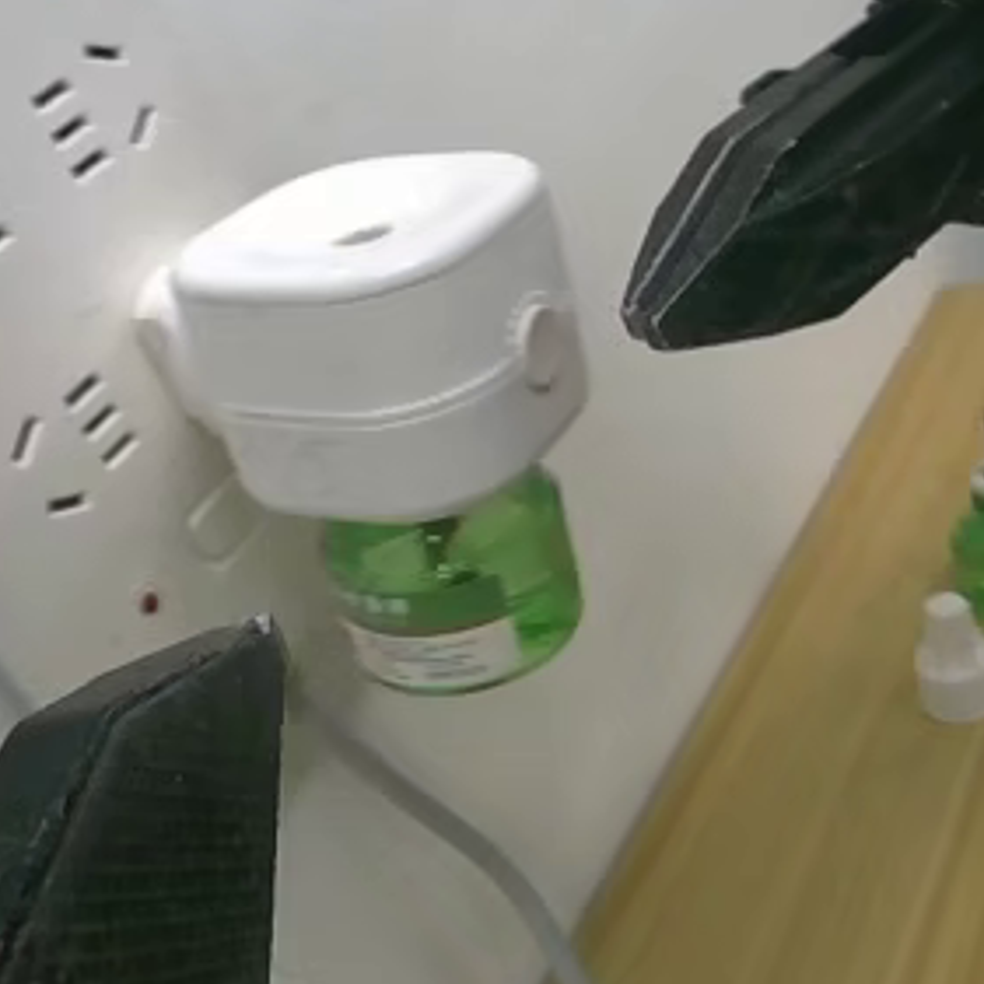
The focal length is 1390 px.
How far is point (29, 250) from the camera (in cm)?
21.6
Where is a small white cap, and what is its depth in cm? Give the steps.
Position in the image: (961, 670)
Endpoints: (945, 592), (967, 720)
Span in the image = sqrt((967 - 945)^2 + (720 - 592)^2) = 130 px
True span: about 4.3 cm
Depth = focal length * true span / span in the image = 1390 * 4.3 / 130 = 46.0 cm
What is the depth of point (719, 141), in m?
0.202
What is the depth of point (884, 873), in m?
0.402
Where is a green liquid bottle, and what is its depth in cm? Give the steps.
Position in the image: (460, 604)
Endpoints: (344, 622), (571, 561)
Span in the image = sqrt((571 - 344)^2 + (622 - 561)^2) = 235 px
True span: about 4.0 cm
Depth = focal length * true span / span in the image = 1390 * 4.0 / 235 = 23.7 cm
